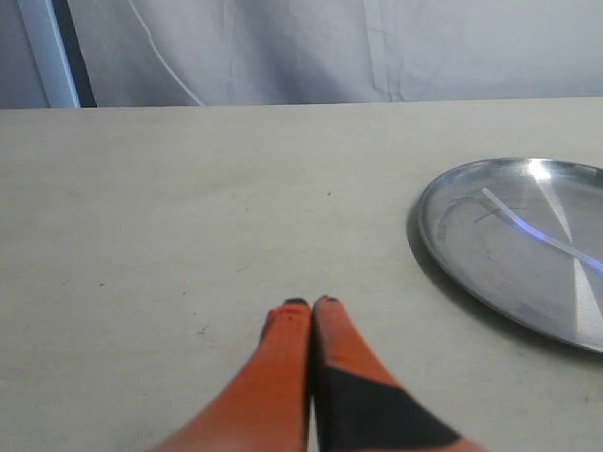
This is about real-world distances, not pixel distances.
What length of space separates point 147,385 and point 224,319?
0.066m

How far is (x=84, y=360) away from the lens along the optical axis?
1.047 ft

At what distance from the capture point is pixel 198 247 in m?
0.415

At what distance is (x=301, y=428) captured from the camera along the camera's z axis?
0.069m

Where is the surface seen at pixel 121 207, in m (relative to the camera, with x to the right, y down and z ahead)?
(-0.169, -0.017, 0.460)

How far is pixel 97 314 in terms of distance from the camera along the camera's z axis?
0.351 metres

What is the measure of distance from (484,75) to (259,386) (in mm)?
751

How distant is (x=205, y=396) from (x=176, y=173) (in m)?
0.277

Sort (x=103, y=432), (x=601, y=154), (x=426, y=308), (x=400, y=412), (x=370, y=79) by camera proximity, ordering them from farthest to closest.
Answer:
(x=370, y=79) → (x=601, y=154) → (x=426, y=308) → (x=103, y=432) → (x=400, y=412)

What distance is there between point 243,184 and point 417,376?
0.269 m

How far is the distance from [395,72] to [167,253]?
1.542 feet

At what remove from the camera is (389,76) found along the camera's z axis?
0.720 meters

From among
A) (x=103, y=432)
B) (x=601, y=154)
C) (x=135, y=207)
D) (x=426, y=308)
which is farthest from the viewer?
(x=601, y=154)

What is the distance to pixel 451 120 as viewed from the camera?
646mm

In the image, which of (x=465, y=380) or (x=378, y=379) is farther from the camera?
(x=465, y=380)

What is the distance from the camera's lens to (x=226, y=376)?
0.311m

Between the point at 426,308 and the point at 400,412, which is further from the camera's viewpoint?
the point at 426,308

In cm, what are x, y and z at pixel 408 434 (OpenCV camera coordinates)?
(1.4, 2.7, 6.5)

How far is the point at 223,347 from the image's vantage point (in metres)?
0.328

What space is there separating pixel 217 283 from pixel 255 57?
0.426 m

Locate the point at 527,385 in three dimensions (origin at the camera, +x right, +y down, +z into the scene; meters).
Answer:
(0.139, 0.097, 0.306)

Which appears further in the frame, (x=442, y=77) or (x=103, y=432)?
(x=442, y=77)

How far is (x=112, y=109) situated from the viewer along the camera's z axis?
64.9 cm
